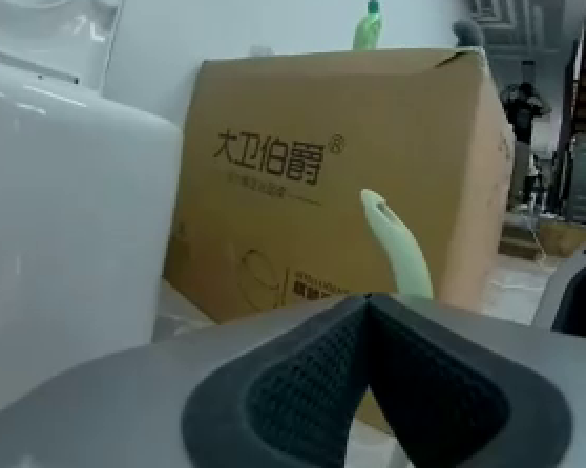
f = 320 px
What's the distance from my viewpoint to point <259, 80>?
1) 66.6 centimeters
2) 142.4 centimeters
1) 66.6 centimeters
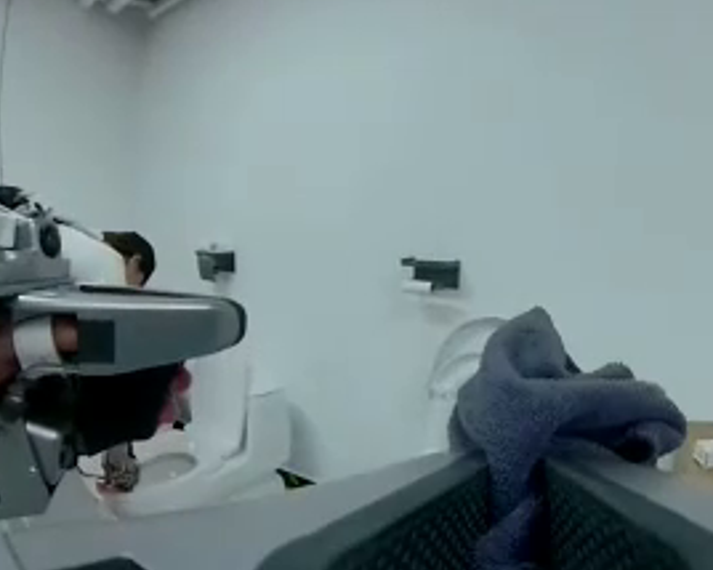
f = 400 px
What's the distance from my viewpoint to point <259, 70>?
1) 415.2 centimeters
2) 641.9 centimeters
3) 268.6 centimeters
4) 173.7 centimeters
4) 173.7 centimeters
